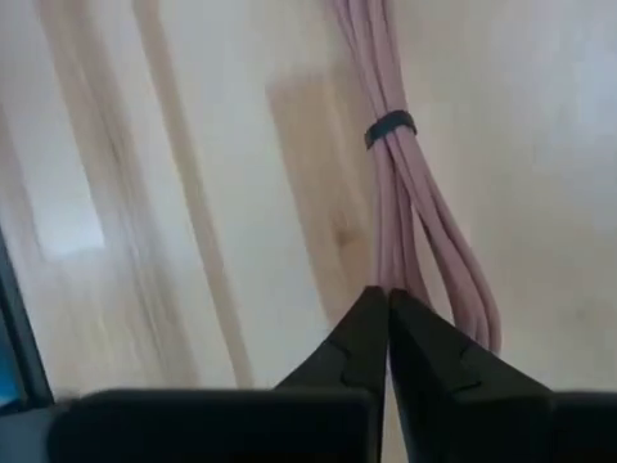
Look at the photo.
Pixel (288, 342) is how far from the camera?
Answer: Approximately 16.1 cm.
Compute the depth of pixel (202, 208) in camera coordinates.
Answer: Approximately 16.6 cm.
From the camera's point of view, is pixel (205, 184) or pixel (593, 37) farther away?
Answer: Pixel (205, 184).
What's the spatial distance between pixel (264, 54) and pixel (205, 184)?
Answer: Approximately 5.2 cm.
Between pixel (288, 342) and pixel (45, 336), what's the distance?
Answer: Approximately 12.5 cm.
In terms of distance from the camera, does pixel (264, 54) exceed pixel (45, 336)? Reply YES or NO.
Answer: NO.
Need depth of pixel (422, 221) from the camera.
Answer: Approximately 10.5 cm.
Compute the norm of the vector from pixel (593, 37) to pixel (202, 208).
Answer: Approximately 14.0 cm.
